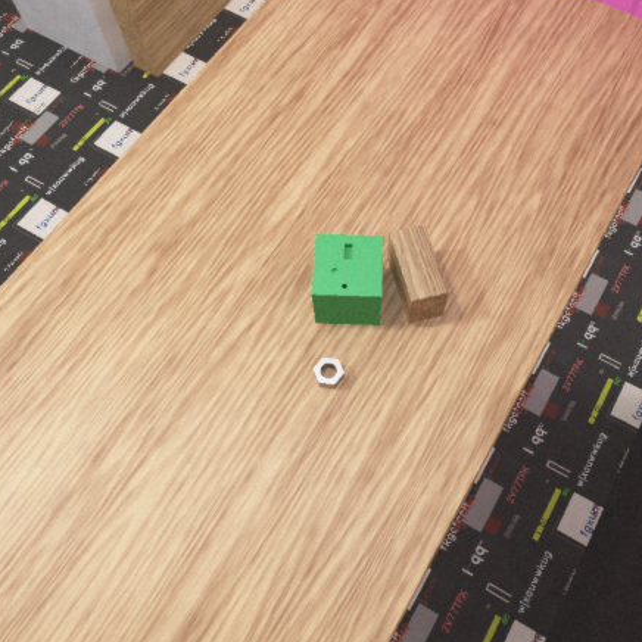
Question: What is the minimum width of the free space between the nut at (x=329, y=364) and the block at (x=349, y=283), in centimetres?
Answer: 4.3 cm

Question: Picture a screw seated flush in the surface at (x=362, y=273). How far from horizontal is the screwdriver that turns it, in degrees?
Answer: 90°

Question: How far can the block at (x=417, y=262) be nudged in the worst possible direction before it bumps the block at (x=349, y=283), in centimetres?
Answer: 0.9 cm

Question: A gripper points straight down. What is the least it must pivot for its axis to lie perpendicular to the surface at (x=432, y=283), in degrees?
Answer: 0°

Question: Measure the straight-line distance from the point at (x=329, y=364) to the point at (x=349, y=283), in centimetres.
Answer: 8.1 cm

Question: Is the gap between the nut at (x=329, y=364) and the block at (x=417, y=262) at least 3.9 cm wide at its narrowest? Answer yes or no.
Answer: yes

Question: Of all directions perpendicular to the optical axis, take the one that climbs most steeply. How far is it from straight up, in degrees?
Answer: 64°

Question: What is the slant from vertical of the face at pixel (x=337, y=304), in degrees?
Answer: 0°

